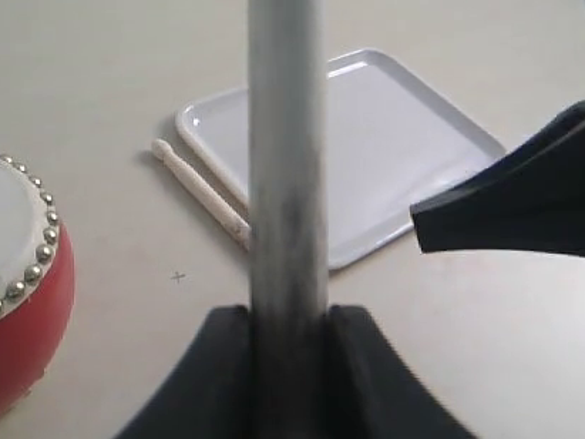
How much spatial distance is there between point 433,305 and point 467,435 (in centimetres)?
42.9

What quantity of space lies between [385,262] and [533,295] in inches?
4.45

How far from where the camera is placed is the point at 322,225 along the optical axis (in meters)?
0.11

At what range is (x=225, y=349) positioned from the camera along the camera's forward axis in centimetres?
9.9

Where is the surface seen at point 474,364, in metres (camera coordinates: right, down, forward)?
(0.120, 0.095, 0.475)

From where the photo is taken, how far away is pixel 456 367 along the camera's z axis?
47.0 centimetres

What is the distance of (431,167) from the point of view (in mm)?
603

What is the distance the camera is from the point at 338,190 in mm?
557

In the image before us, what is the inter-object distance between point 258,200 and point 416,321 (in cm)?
39.7

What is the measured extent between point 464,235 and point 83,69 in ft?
1.49

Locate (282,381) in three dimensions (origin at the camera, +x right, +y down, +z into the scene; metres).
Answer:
(-0.002, 0.024, 0.108)

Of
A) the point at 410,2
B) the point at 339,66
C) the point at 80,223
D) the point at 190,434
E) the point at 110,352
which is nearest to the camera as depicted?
the point at 190,434

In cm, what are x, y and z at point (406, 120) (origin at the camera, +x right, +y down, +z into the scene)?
(10.5, -9.1, 64.0)

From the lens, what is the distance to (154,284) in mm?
459

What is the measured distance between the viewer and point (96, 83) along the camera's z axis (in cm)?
58.2

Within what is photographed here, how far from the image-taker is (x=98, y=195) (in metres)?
0.50

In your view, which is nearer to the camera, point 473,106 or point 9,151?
point 9,151

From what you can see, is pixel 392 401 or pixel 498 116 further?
pixel 498 116

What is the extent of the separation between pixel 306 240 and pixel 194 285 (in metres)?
0.37

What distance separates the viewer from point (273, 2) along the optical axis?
103mm

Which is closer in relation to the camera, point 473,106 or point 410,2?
point 473,106

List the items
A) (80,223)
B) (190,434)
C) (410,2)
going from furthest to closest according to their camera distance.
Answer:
1. (410,2)
2. (80,223)
3. (190,434)

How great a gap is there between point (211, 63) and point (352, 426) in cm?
57.7
